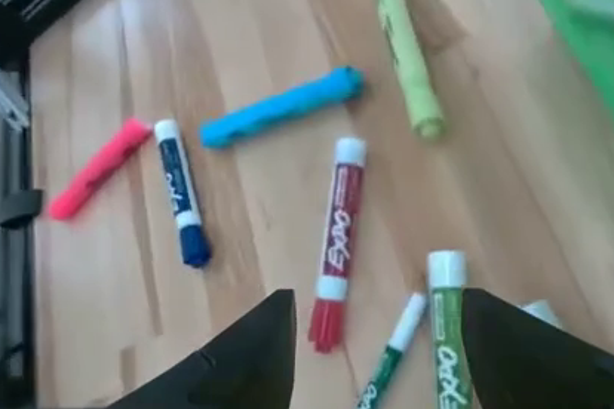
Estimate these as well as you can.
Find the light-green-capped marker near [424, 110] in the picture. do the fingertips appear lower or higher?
lower

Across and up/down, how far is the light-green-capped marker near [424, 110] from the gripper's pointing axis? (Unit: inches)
right by 1.5 inches; up by 0.8 inches

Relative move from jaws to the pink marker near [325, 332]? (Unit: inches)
left by 0.6 inches; down by 3.5 inches; forward by 4.9 inches

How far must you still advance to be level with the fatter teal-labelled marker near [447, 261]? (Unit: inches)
4.6 inches

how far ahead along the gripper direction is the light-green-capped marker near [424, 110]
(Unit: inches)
6.6 inches

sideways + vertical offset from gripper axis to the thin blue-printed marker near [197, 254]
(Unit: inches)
left by 3.9 inches; down by 2.9 inches

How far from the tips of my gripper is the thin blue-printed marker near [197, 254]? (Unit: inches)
9.0 inches

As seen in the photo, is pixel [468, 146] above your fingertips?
yes

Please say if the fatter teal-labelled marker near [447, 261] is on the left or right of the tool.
right

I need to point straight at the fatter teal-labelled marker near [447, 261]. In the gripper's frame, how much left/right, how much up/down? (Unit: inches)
right by 1.8 inches; down by 1.7 inches

